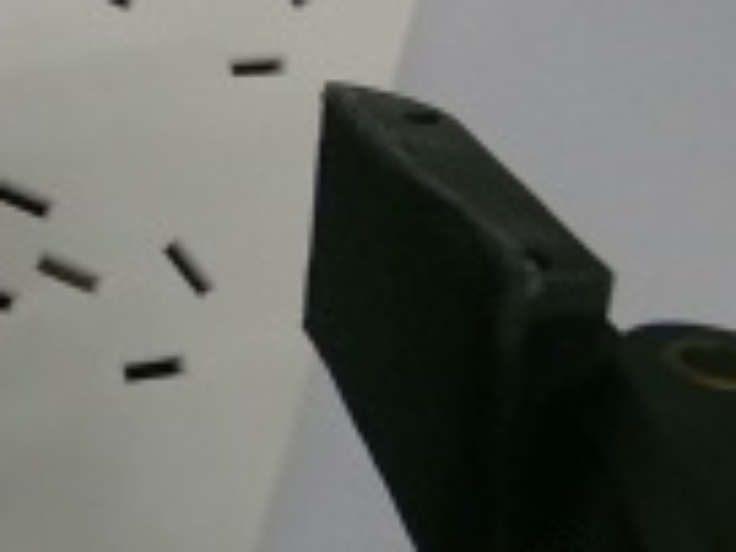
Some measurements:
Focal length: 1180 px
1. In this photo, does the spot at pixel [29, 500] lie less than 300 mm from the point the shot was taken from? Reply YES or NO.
YES
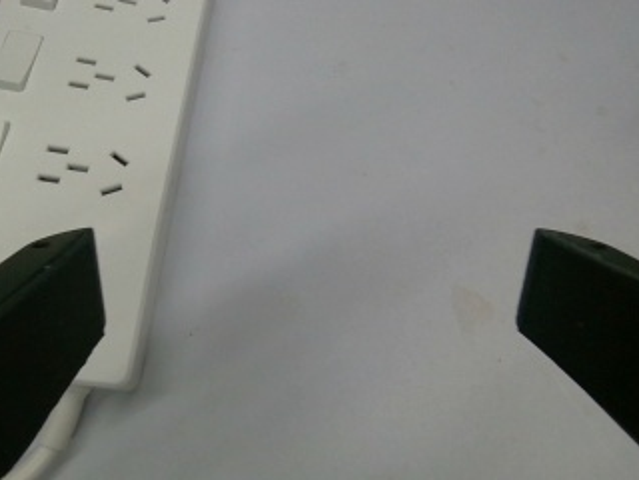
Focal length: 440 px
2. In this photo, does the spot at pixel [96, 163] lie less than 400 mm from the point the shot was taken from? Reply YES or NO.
YES
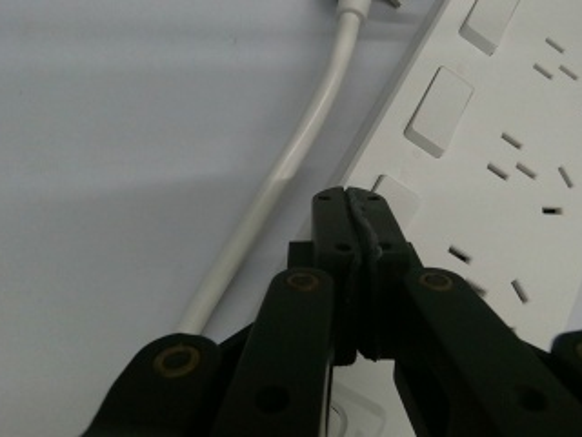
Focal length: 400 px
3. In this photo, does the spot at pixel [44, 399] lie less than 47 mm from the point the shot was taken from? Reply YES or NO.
NO
